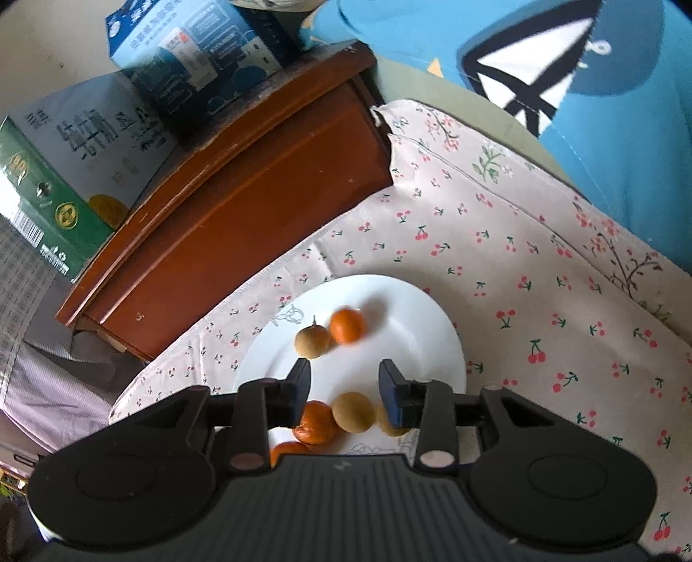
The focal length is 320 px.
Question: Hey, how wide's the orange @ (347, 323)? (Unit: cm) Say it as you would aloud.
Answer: Three centimetres

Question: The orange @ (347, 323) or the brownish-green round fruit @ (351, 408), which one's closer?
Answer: The brownish-green round fruit

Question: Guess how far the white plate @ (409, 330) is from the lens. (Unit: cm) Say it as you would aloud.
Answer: Twenty-three centimetres

